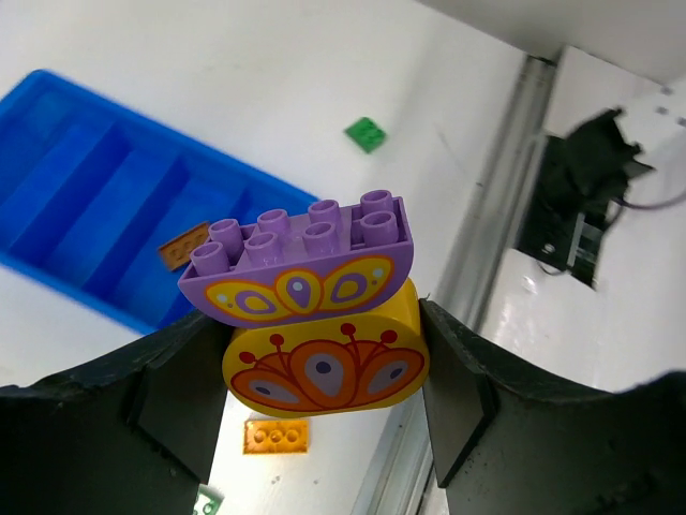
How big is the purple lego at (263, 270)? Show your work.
Actual size ≈ 6.3 cm
Edge pixels: (179, 286), (412, 243)
Apparent size = √((412 - 179)² + (286 - 243)²) = 237 px
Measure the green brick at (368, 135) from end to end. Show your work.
Actual size ≈ 4.7 cm
Edge pixels: (355, 122), (379, 146)
Apparent size = √((379 - 355)² + (146 - 122)²) = 34 px
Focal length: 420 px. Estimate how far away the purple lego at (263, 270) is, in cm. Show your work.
Distance = focal length · actual size / apparent size = 420 · 6.3 / 237 = 11.2 cm
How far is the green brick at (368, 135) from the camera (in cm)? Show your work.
Distance = focal length · actual size / apparent size = 420 · 4.7 / 34 = 58.1 cm
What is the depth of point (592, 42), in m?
0.664
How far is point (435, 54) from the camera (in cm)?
64.6
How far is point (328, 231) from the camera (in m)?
0.111
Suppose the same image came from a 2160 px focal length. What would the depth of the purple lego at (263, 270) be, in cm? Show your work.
Distance = focal length · actual size / apparent size = 2160 · 6.3 / 237 = 57.4 cm
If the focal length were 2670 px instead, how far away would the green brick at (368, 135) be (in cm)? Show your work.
Distance = focal length · actual size / apparent size = 2670 · 4.7 / 34 = 369.1 cm
